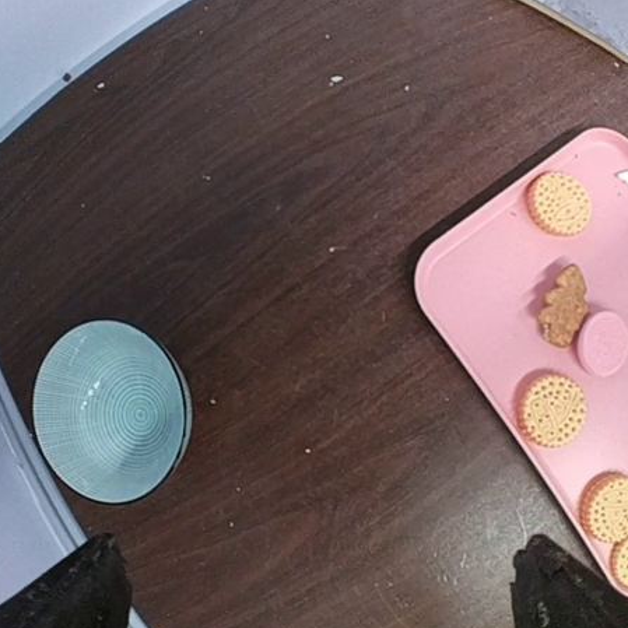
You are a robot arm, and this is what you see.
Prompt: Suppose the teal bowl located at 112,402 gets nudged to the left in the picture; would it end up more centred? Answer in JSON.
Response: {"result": "no"}

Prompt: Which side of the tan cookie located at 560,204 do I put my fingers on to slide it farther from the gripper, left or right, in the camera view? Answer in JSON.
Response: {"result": "left"}

